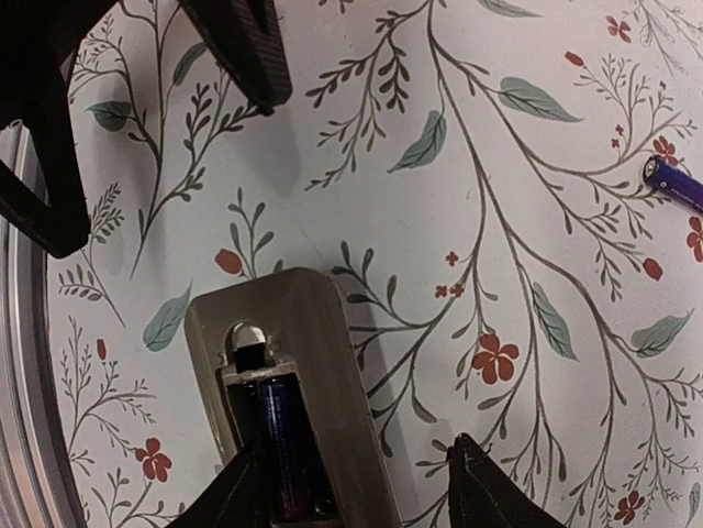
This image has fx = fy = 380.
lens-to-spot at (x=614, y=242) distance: 10.5 cm
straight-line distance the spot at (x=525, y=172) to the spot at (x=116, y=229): 15.3 cm
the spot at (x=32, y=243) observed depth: 14.2 cm
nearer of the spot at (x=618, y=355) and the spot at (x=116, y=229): the spot at (x=618, y=355)
